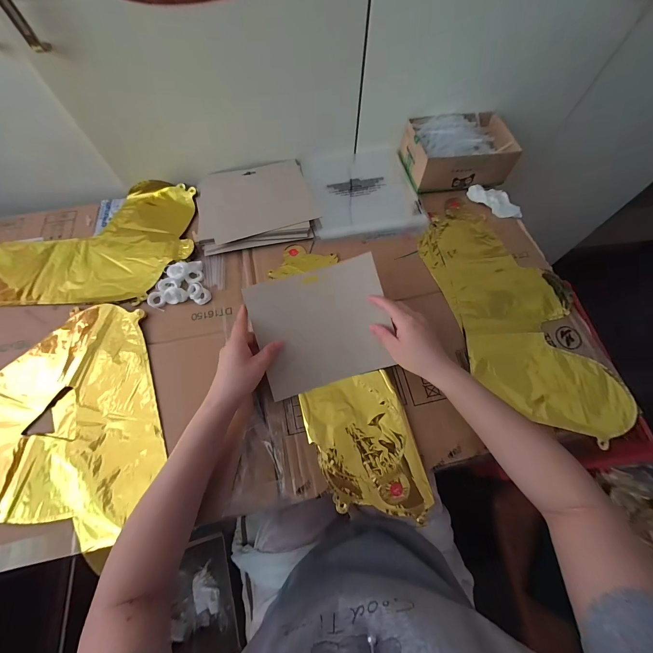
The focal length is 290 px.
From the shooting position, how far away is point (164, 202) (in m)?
0.567

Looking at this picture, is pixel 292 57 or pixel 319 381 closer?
pixel 319 381

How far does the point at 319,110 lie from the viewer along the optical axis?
0.620 m

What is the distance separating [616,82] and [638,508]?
3.560 feet

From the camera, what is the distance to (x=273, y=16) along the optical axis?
1.659 ft

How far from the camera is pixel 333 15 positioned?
51.5 centimetres

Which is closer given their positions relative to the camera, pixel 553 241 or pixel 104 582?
pixel 104 582

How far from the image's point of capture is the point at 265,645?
26.0 centimetres

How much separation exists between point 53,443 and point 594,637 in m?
0.593

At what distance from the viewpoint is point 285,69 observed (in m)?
0.566

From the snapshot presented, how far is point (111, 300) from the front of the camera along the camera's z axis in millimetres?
468

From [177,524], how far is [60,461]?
0.200 metres

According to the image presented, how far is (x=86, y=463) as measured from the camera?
375mm

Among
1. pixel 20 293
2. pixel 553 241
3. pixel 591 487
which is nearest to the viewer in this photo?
pixel 591 487

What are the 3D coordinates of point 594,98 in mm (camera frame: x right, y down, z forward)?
(787, -671, 856)

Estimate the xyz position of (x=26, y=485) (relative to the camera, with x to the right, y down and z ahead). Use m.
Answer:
(-0.382, 0.203, 0.370)

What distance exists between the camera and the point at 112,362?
425 millimetres

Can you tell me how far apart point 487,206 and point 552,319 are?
23.8cm

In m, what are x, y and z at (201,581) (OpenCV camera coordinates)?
(-0.317, 0.649, 0.740)

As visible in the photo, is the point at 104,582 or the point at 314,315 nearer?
the point at 104,582

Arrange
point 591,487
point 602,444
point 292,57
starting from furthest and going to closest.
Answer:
1. point 292,57
2. point 602,444
3. point 591,487

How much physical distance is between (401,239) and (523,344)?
26.4 centimetres

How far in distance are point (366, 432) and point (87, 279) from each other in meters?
0.518
